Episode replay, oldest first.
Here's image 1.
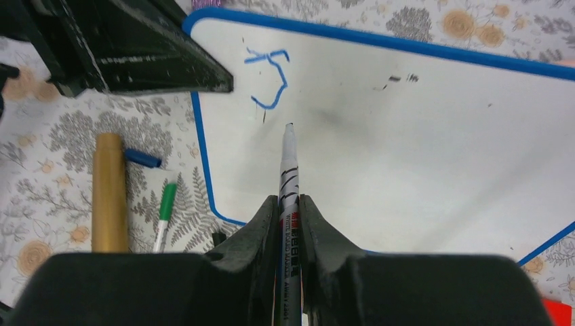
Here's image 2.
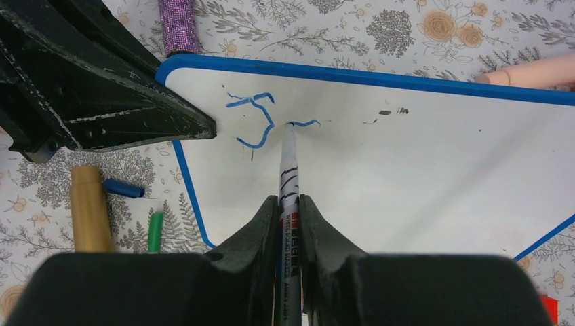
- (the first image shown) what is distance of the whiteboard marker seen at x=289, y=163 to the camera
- About 15.3 cm from the camera.
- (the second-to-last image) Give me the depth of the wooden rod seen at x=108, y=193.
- Estimated at 31.2 cm.
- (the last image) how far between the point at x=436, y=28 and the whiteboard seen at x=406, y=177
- Close to 25.5 cm.
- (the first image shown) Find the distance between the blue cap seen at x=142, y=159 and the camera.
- The depth is 33.6 cm.
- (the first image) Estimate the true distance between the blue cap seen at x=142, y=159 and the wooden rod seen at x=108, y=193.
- Roughly 5.1 cm.
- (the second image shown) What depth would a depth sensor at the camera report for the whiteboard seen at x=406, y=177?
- The whiteboard seen at x=406, y=177 sits about 20.3 cm away.
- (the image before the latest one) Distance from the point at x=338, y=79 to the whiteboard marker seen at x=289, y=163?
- Roughly 6.5 cm in a straight line.
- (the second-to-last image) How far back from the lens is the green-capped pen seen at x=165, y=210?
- 32.6 cm from the camera.
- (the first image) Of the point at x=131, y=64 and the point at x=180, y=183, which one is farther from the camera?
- I think the point at x=180, y=183.
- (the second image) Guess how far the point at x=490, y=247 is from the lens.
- 26.2 cm, roughly.
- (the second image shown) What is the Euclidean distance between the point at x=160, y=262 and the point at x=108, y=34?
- I get 16.3 cm.
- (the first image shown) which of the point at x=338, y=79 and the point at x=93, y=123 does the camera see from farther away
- the point at x=93, y=123
